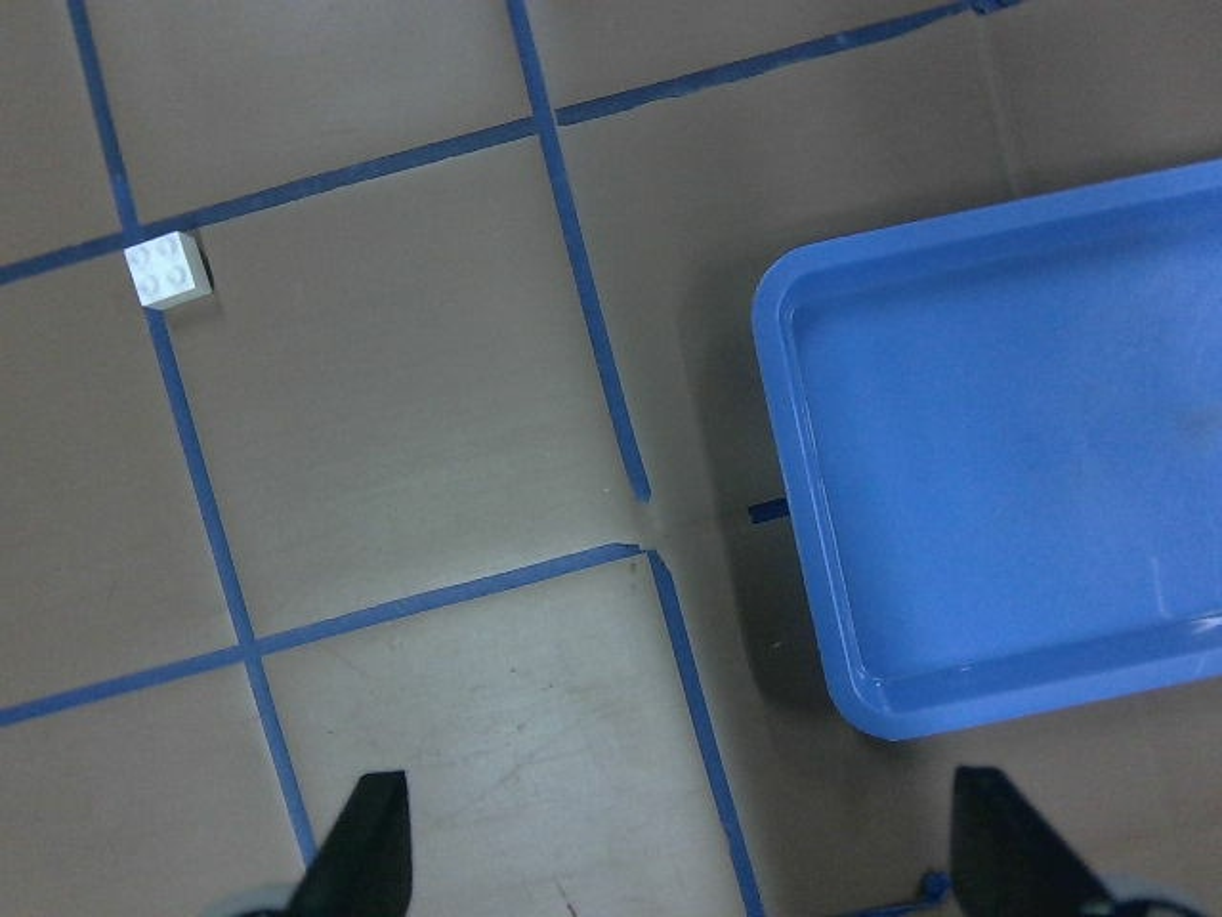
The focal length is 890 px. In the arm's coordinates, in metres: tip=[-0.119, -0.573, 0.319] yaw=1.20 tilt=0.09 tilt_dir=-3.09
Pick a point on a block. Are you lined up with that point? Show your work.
Block: pixel (167, 268)
Going straight down, the gripper lands at: (666, 548)
Offset right in the picture ≈ -0.271 m
Offset up in the picture ≈ 0.159 m
Picture right, in the arm's axes = (cos(yaw), sin(yaw)) = (cos(1.20), sin(1.20)) = (0.362, 0.932)
Picture up, in the arm's axes = (-sin(yaw), cos(yaw)) = (-0.932, 0.362)
Move = offset right · picture right + offset up · picture up = -0.271 · (0.362, 0.932) + 0.159 · (-0.932, 0.362) = (-0.246, -0.195) m
Target = tip + move = (-0.119, -0.573) + (-0.246, -0.195) = (-0.365, -0.768) m
Length of the move = √((-0.246)² + (-0.195)²) = 0.314 m
Lined up (within 0.02 m)? 0.314 ≥ 0.02, so no
